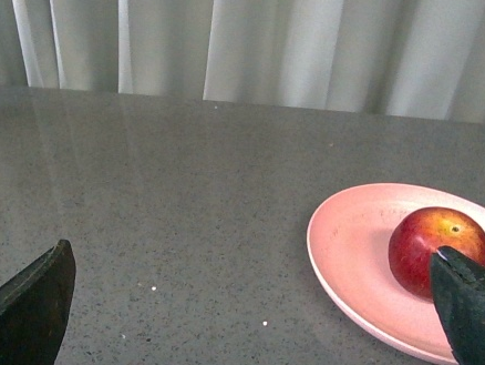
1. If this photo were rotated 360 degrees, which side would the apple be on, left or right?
Right.
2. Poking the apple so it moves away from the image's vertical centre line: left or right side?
Left.
